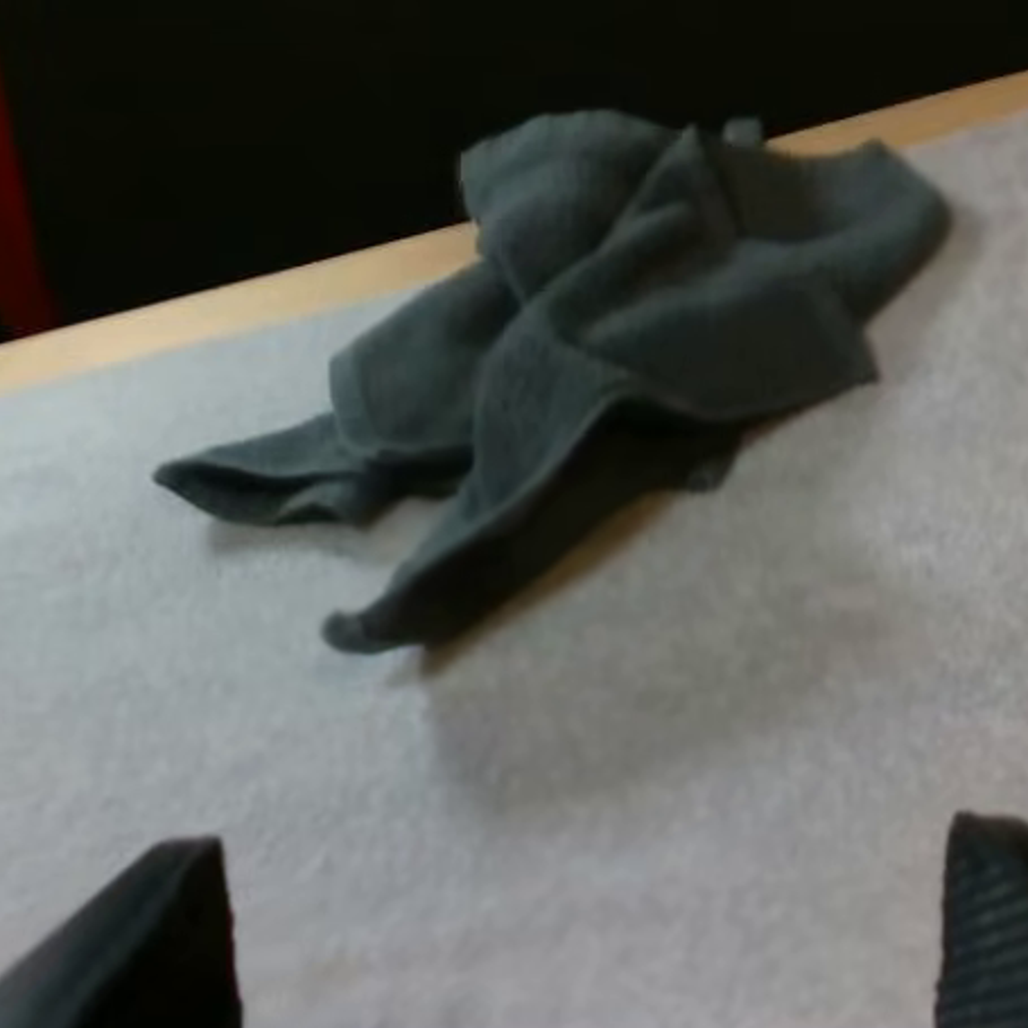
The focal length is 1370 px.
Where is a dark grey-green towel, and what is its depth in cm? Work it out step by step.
Location: (674, 288)
Endpoints: (281, 523), (832, 156)
Size in pixels = √((832 − 281)² + (523 − 156)²) = 662 px
Actual size ≈ 25.5 cm
Distance from the camera = focal length × actual size ÷ size in pixels = 1370 × 25.5 ÷ 662 = 52.8 cm
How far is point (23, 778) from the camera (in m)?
0.499
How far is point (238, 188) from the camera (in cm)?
131.3
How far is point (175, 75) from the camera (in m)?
1.249
